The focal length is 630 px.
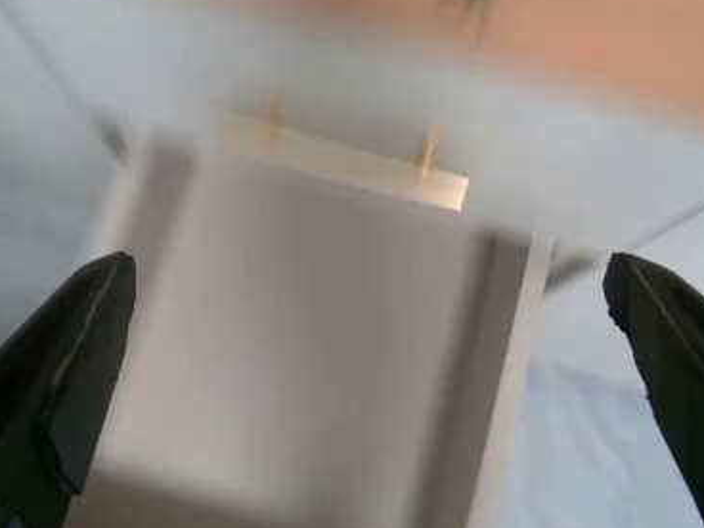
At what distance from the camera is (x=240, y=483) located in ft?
1.986

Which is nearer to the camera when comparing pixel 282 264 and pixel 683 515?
pixel 282 264

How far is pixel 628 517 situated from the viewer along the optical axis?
0.921 meters

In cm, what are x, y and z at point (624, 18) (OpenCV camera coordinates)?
(10.7, -9.6, 25.1)

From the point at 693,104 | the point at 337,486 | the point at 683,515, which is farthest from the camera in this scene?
the point at 683,515

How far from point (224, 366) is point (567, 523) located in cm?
59.8

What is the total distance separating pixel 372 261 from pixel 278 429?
0.196 metres

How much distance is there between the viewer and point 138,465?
1.983 ft

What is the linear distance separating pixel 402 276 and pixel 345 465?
200mm

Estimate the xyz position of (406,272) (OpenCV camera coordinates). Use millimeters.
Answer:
(56, 9, 653)

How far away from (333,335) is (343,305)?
3.3 centimetres

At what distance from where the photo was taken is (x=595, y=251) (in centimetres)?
44.9

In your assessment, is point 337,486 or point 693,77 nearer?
point 693,77

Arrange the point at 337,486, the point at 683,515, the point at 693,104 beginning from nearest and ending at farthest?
1. the point at 693,104
2. the point at 337,486
3. the point at 683,515

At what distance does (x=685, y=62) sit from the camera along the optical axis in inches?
9.81

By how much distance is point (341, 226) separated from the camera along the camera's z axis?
65.9cm

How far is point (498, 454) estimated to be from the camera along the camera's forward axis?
1.643ft

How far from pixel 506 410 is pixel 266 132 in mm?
297

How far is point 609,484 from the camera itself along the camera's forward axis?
92.9 centimetres

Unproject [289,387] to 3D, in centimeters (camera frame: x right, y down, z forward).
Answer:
(-6.3, 12.4, 62.6)

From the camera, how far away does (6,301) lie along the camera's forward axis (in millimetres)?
950

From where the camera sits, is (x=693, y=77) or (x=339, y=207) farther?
(x=339, y=207)

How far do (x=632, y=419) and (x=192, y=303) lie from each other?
696 mm
